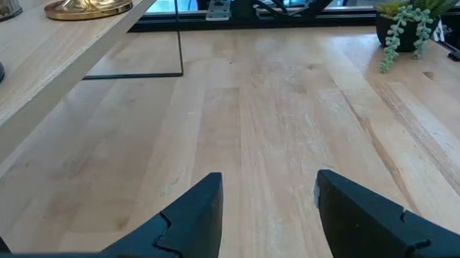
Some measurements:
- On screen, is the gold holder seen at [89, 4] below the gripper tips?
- no
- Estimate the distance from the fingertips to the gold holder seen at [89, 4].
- ~8 in
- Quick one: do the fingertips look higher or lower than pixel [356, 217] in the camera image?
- higher
